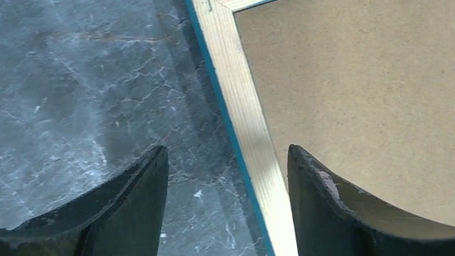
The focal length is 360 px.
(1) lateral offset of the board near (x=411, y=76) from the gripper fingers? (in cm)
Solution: right 9.4 cm
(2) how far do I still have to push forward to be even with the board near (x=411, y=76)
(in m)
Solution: 0.046 m
